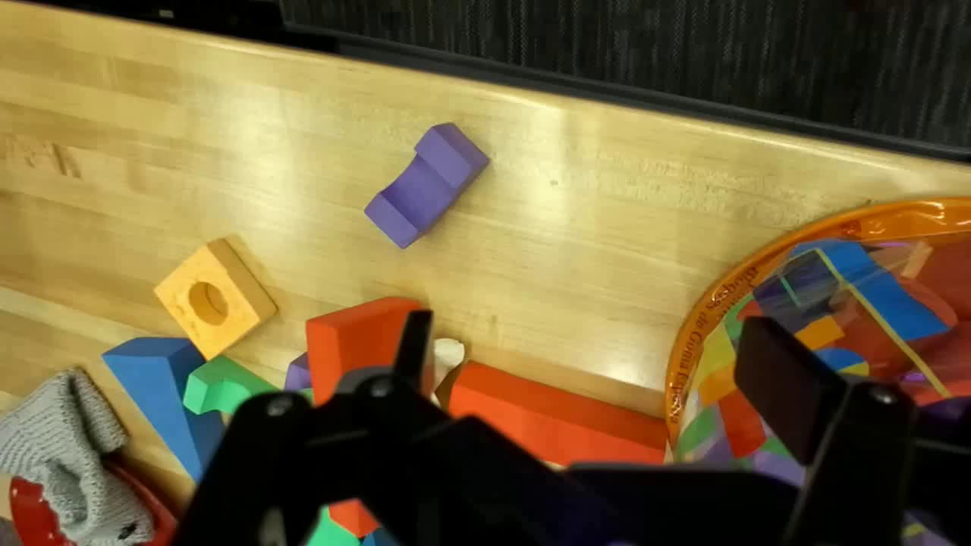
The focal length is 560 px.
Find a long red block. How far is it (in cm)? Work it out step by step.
Pixel: (571, 429)
Edge pixels: (451, 393), (662, 458)
Apparent size = sqrt((662 - 451)**2 + (458 - 393)**2) = 221 px
Physical size ~ 15.0 cm
Depth = focal length * physical size / apparent size = 560 * 15.0 / 221 = 38.0 cm
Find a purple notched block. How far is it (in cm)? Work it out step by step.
Pixel: (450, 161)
Edge pixels: (383, 231), (466, 137)
Apparent size = sqrt((466 - 383)**2 + (231 - 137)**2) = 125 px
Physical size ~ 8.0 cm
Depth = focal length * physical size / apparent size = 560 * 8.0 / 125 = 35.8 cm
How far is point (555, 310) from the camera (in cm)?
39.2
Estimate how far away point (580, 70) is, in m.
1.20
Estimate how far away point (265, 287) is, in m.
0.46
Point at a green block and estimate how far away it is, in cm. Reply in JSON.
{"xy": [224, 384], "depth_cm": 47.9}
